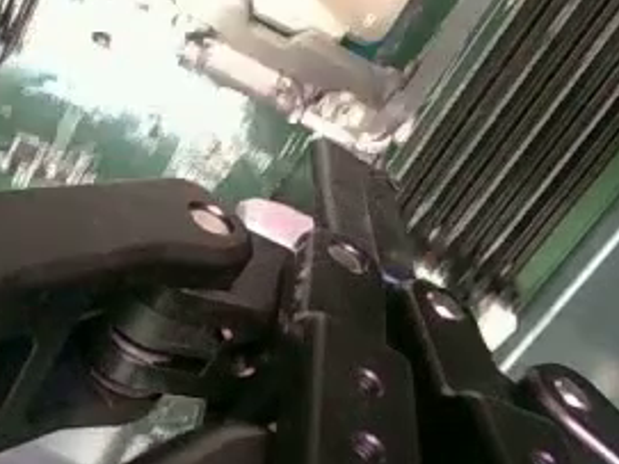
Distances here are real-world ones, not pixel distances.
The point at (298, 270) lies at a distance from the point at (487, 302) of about 10.6cm.
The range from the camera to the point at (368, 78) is 19.2cm.
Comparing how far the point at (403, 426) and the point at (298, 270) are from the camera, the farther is the point at (298, 270).
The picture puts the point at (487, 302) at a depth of 21.1cm.
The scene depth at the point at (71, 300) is 9.4cm.
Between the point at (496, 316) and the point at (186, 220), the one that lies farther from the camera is the point at (496, 316).
